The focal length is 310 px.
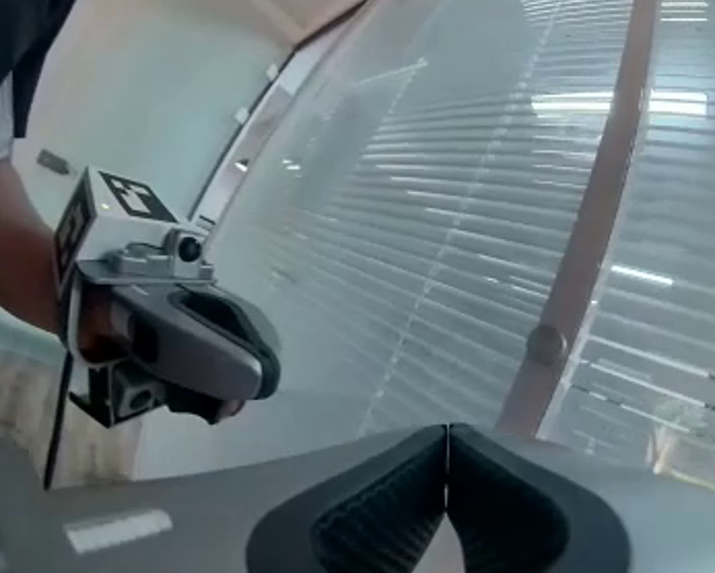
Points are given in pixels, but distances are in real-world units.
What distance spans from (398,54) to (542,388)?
836 millimetres

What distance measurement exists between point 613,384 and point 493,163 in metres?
0.31

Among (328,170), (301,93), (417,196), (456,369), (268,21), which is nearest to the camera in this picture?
(456,369)

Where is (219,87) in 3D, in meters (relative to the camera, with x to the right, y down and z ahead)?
(-0.882, -1.145, 1.691)

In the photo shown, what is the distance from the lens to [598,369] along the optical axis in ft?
0.65

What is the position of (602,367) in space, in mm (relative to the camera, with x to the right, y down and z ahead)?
(195, 71, 197)

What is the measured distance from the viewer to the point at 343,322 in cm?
48.4

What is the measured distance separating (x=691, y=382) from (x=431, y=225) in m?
0.35

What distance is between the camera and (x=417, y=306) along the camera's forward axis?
38.6cm

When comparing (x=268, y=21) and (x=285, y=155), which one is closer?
(x=285, y=155)

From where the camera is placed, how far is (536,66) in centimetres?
35.6

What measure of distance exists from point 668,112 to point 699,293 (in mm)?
211

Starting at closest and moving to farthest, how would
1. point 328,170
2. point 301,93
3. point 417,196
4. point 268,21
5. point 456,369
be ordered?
point 456,369
point 417,196
point 328,170
point 301,93
point 268,21

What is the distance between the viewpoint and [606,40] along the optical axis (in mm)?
271

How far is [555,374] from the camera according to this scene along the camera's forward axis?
217mm

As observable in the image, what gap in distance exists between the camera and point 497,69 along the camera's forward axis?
0.42m

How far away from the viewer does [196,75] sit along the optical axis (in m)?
1.61

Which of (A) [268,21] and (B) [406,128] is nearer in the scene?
(B) [406,128]

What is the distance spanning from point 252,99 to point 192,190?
649mm

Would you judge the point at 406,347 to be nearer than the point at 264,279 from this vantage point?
Yes

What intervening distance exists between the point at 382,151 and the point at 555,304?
45.1 centimetres

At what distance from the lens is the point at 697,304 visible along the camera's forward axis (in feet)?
0.49

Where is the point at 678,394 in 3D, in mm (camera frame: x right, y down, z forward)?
(234, 88, 146)
